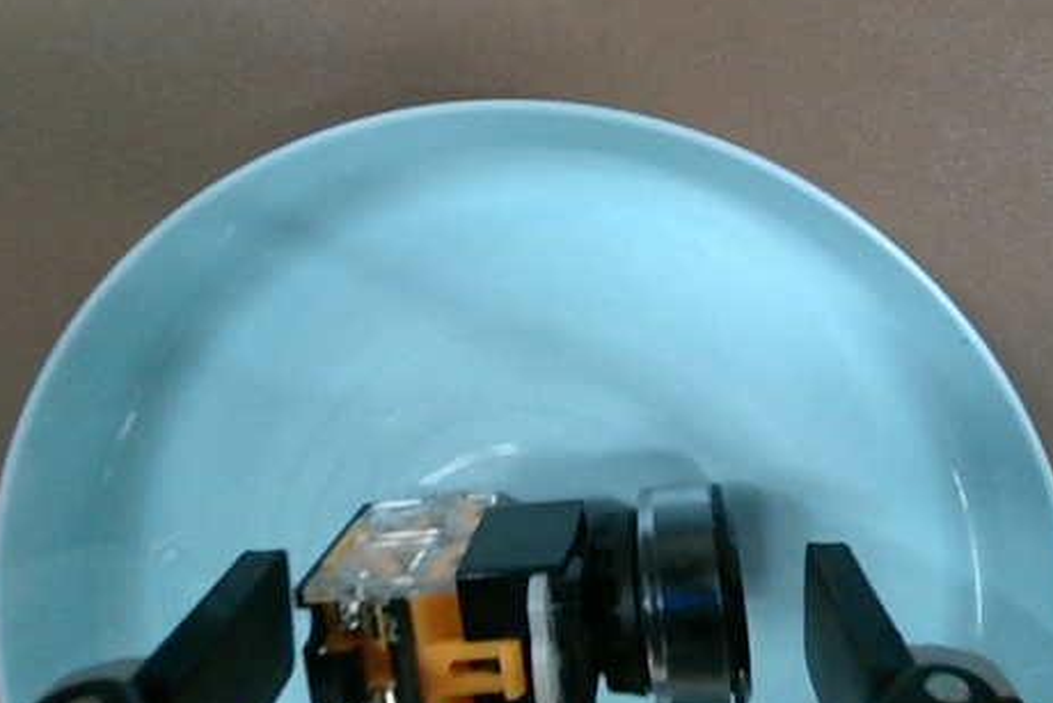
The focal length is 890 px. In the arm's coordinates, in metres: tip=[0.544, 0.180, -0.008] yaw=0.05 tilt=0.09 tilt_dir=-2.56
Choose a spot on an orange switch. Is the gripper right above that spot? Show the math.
Orange switch: at (523, 623)
Spot straight below the gripper: (553, 565)
Gap right in the picture ~ 0.000 m
Gap up in the picture ~ 0.009 m, after correcting for the viewing angle (in raw pixels, the point is below the landing spot)
Picture right, in the arm's axes = (cos(yaw), sin(yaw)) = (cos(0.05), sin(0.05)) = (0.999, 0.050)
Picture up, in the arm's axes = (-sin(yaw), cos(yaw)) = (-0.050, 0.999)
Move = gap right * picture right + gap up * picture up = 0.000 * (0.999, 0.050) + 0.009 * (-0.050, 0.999) = (0.000, 0.009) m
Target = tip + move = (0.544, 0.180) + (0.000, 0.009) = (0.544, 0.189) m
Distance to move = sqrt(0.000**2 + 0.009**2) = 0.009 m
Lined up (within 0.02 m)? 0.009 < 0.02, so yes
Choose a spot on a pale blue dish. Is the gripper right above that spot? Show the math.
Pale blue dish: at (214, 356)
Spot straight below the gripper: (553, 565)
Gap right in the picture ~ -0.062 m
Gap up in the picture ~ 0.040 m
Picture right, in the arm's axes = (cos(yaw), sin(yaw)) = (cos(0.05), sin(0.05)) = (0.999, 0.050)
Picture up, in the arm's axes = (-sin(yaw), cos(yaw)) = (-0.050, 0.999)
Move = gap right * picture right + gap up * picture up = -0.062 * (0.999, 0.050) + 0.040 * (-0.050, 0.999) = (-0.064, 0.037) m
Target = tip + move = (0.544, 0.180) + (-0.064, 0.037) = (0.480, 0.217) m
Distance to move = sqrt((-0.064)**2 + 0.037**2) = 0.074 m
Lined up (within 0.02 m)? 0.074 >= 0.02, so no
